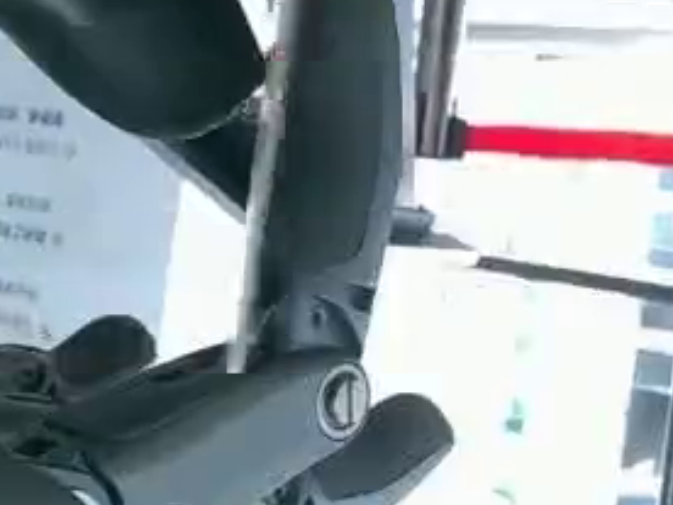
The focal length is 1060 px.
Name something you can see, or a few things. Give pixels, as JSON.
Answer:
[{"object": "card", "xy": [276, 128]}]

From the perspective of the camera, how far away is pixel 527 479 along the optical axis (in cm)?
381.3

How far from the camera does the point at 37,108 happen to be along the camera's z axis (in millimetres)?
3441

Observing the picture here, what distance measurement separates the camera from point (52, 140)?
339.3cm

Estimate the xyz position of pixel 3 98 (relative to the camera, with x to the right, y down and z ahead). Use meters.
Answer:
(-1.144, -0.528, 3.521)

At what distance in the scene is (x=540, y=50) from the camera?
13.559ft

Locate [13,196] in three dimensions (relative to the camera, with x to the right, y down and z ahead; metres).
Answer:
(-1.081, -0.190, 3.460)

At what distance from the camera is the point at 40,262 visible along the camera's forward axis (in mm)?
3365

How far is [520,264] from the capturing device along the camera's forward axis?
373.8cm

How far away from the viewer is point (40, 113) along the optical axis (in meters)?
3.429

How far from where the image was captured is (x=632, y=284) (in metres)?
3.565
